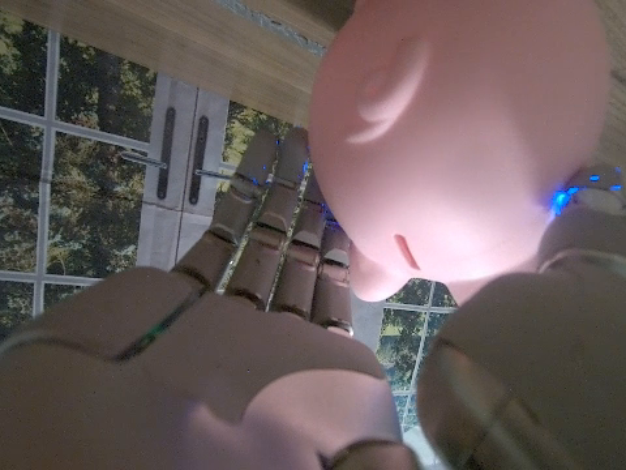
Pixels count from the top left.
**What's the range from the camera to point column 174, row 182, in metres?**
Point column 174, row 182 sits about 0.457m away.

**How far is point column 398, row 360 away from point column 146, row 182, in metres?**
My estimate is 0.613m.

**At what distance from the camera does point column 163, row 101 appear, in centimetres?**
Point column 163, row 101 sits about 43.4cm away.

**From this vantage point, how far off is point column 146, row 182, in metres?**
About 0.444m from the camera.

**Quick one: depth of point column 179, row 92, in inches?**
Somewhere near 17.3in.

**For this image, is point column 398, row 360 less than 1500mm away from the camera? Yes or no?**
yes

